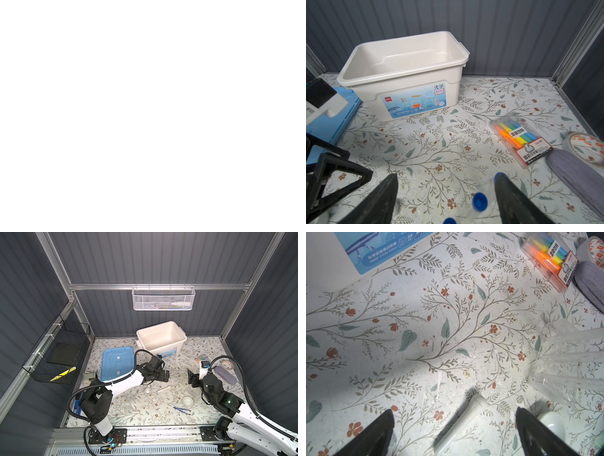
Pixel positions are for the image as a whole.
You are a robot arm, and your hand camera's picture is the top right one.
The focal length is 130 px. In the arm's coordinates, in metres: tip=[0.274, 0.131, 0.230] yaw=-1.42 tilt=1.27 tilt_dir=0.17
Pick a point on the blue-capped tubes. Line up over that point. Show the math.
Blue-capped tubes: at (479, 202)
Where the gripper would land: (452, 222)
Offset right in the picture ≈ 0.033 m
Offset up in the picture ≈ -0.003 m
Picture right, in the arm's axes = (cos(yaw), sin(yaw)) = (cos(-1.42), sin(-1.42)) = (0.150, -0.989)
Picture up, in the arm's axes = (-sin(yaw), cos(yaw)) = (0.989, 0.150)
Move = offset right × picture right + offset up × picture up = 0.033 × (0.150, -0.989) + (-0.003) × (0.989, 0.150) = (0.002, -0.033) m
New position = tip + move = (0.274, 0.131) + (0.002, -0.033) = (0.276, 0.098) m
Length of the move = √(0.002² + (-0.033)²) = 0.033 m
Lined up before moving (within 0.02 m)? 0.033 ≥ 0.02, so no
